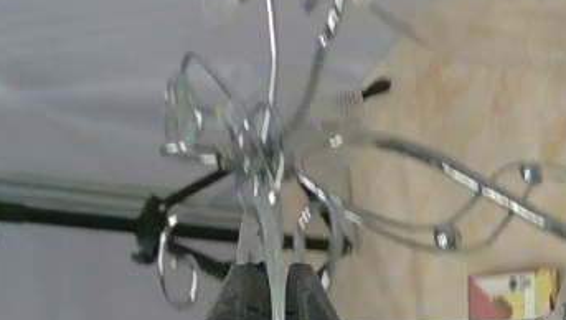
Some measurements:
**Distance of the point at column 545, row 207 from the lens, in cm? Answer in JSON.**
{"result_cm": 60.5}

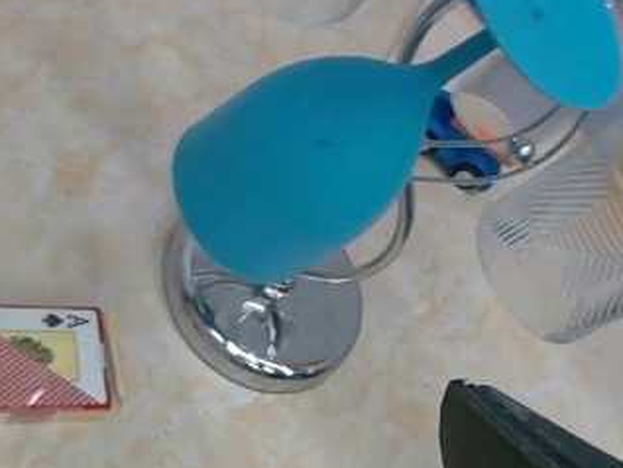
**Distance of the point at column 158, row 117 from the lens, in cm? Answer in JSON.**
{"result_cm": 62.8}

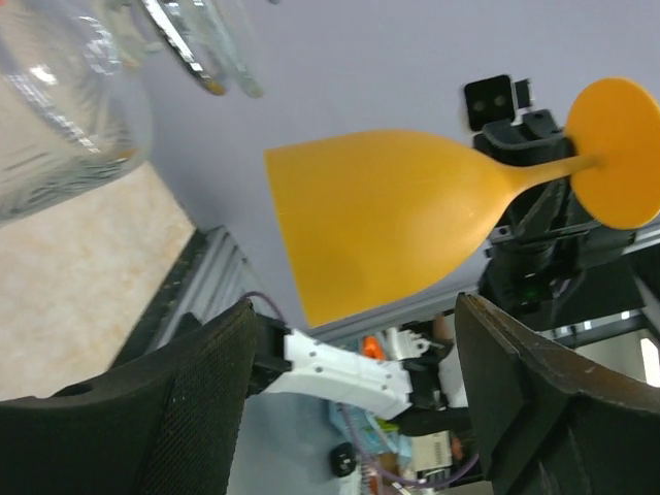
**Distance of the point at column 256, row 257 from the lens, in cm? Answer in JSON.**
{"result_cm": 83.8}

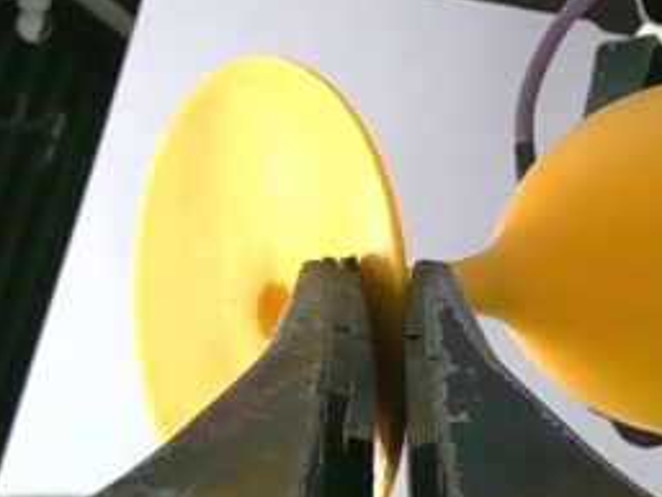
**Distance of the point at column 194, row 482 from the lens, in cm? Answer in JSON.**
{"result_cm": 7.9}

